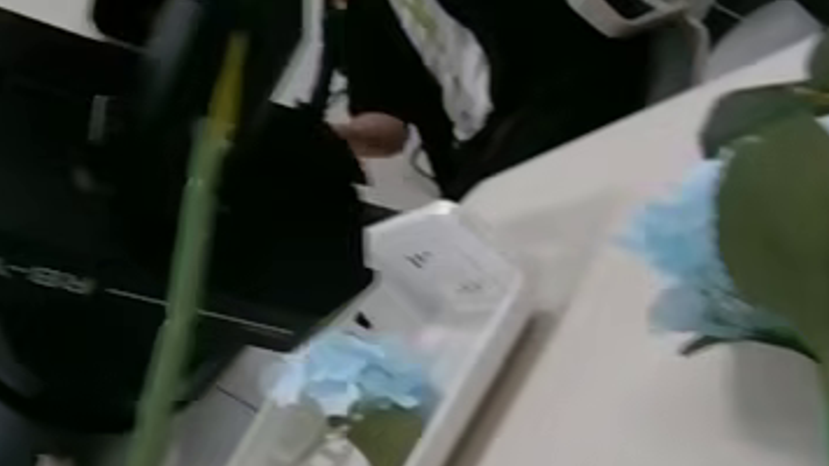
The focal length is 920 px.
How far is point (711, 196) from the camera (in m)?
0.369
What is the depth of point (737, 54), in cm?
240.5
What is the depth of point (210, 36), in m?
0.184
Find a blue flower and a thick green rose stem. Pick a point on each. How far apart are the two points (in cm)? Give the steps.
Blue flower: pixel (338, 376), depth: about 76.0 cm
Thick green rose stem: pixel (196, 220), depth: about 20.1 cm
Offset across the image: about 4.1 cm
Depth offset = 76.0 - 20.1 = 55.9 cm
Distance = sqrt(offset across the image^2 + depth offset^2) = sqrt(4.1^2 + 55.9^2) = 56.1 cm
